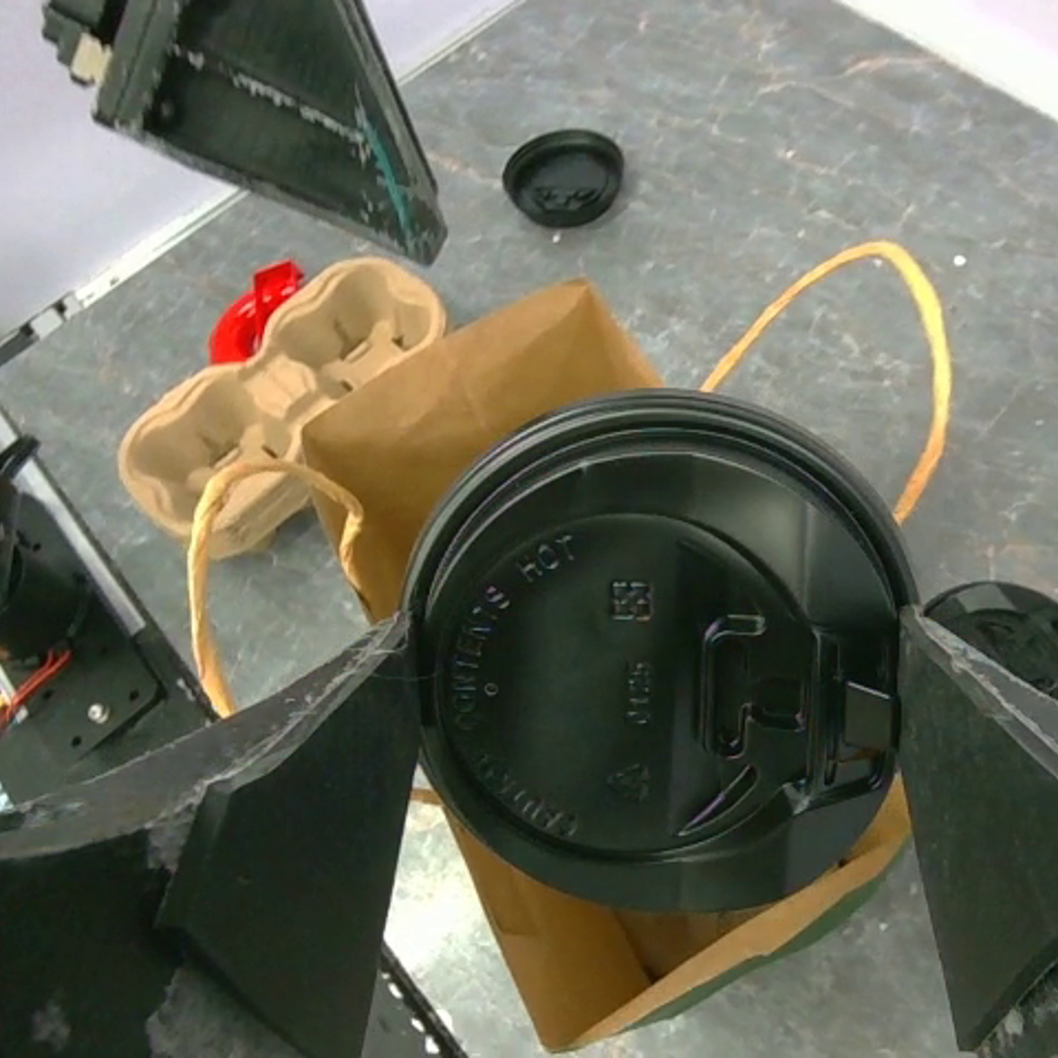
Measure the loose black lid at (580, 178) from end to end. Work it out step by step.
True size ≈ 9.0 cm
Edges: (503, 178), (622, 178)
Apparent size = 622 − 503 = 119 px
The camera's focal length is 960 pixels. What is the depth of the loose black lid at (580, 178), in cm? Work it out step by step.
Depth = focal length × true size ÷ apparent size = 960 × 9.0 ÷ 119 = 72.6 cm
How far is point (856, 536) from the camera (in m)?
0.15
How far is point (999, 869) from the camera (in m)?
0.10
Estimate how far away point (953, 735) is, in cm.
11.7
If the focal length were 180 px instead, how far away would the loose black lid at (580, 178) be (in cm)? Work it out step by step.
Depth = focal length × true size ÷ apparent size = 180 × 9.0 ÷ 119 = 13.6 cm
